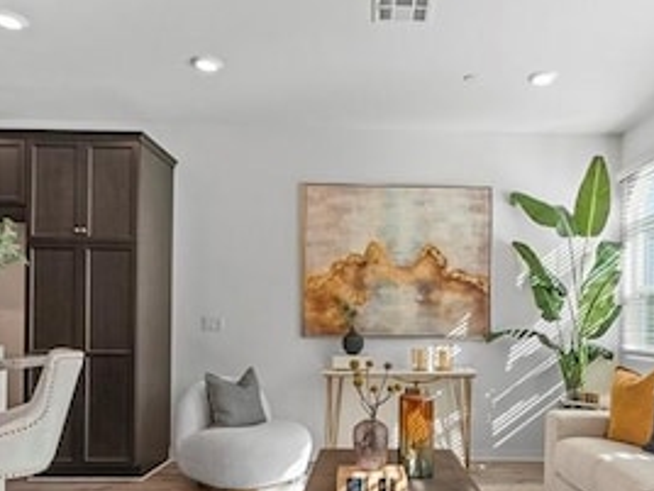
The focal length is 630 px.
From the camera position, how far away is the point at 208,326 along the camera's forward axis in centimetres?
516

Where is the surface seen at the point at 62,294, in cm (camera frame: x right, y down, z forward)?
(-183, 38, 459)

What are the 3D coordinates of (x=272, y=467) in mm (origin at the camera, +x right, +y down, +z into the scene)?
(-340, 1443, 3945)

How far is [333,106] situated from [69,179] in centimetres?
193

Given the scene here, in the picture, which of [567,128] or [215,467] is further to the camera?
[567,128]

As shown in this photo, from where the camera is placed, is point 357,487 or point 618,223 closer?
point 357,487

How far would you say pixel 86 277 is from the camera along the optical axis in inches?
181

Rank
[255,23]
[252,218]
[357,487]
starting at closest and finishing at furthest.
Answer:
[357,487], [255,23], [252,218]

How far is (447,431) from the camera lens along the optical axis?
16.0ft

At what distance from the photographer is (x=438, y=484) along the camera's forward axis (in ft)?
8.05

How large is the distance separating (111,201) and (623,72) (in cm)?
352

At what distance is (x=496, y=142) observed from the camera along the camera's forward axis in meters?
5.22

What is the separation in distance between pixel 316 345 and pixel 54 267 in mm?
1980

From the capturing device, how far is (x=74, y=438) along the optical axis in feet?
14.6

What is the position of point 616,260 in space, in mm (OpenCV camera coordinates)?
(2162, 123, 4498)

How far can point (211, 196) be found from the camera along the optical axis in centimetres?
529

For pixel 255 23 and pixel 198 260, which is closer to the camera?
pixel 255 23

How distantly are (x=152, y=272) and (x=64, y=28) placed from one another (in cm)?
178

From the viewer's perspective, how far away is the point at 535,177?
5.17 meters

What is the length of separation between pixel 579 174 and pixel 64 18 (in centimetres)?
385

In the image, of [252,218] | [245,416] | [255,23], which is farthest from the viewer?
[252,218]

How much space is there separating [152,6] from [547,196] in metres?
3.32

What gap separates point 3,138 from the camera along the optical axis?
473 centimetres
